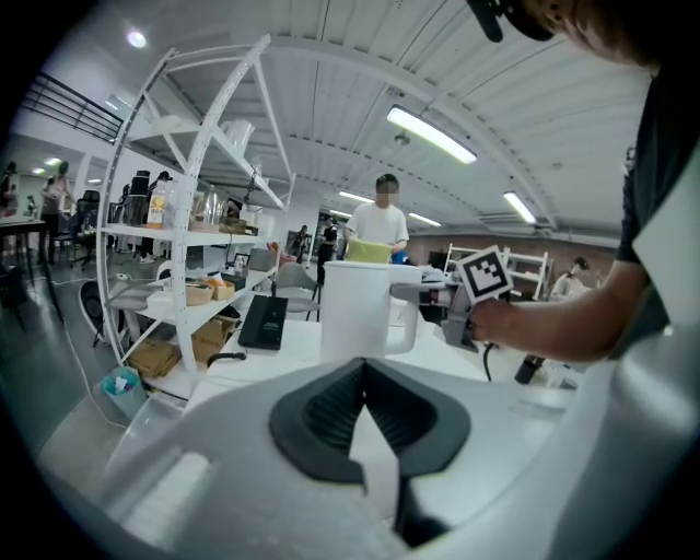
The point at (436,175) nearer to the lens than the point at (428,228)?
Yes
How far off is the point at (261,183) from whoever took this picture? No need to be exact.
Around 101 centimetres
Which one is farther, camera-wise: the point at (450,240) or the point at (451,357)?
The point at (450,240)
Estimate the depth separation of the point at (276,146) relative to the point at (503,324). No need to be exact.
Around 92 centimetres
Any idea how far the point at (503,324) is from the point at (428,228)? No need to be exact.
Around 580 centimetres
